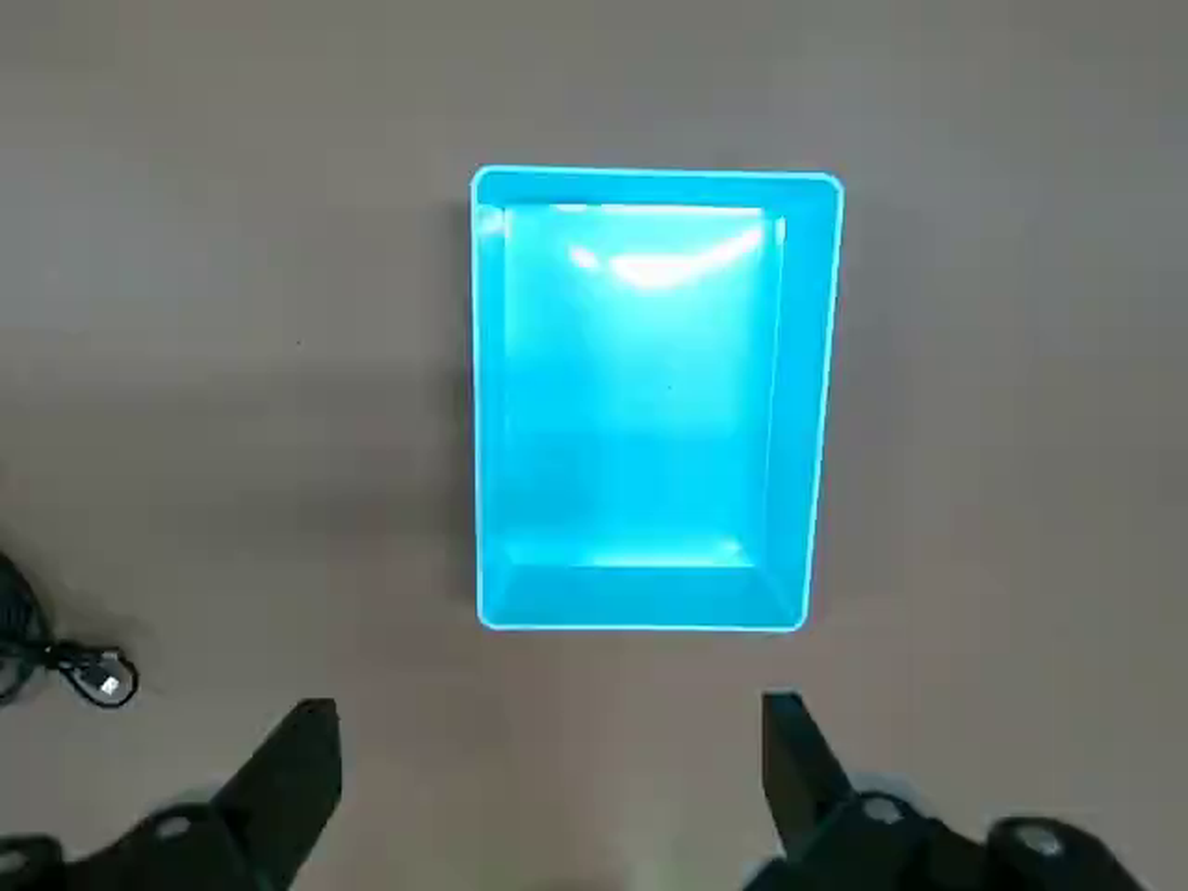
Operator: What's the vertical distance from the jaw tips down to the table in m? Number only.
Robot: 0.443
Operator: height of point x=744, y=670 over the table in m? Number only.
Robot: 0.000
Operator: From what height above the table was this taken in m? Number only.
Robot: 0.584
